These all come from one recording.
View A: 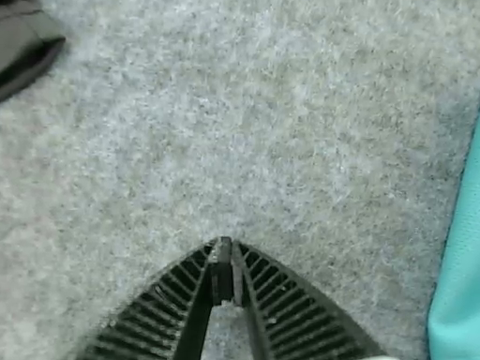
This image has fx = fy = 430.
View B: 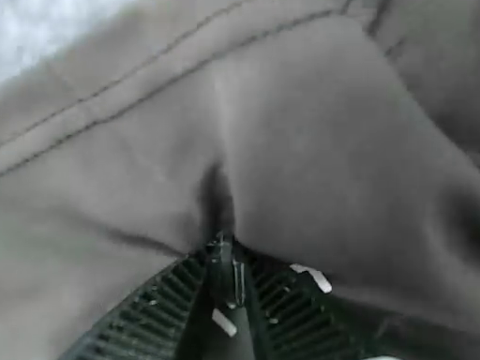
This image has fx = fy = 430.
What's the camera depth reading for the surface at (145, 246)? about 11.9 centimeters
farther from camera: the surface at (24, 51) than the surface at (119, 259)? no
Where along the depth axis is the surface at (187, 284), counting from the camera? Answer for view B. about 10.6 centimeters
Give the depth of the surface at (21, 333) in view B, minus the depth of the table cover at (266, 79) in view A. -2.0 centimeters
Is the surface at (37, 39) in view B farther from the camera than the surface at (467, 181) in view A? no
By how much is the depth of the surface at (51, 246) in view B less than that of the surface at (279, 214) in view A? 2.6 centimeters
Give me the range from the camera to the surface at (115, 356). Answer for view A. about 8.4 centimeters
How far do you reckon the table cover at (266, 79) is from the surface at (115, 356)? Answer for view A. about 10.1 centimeters
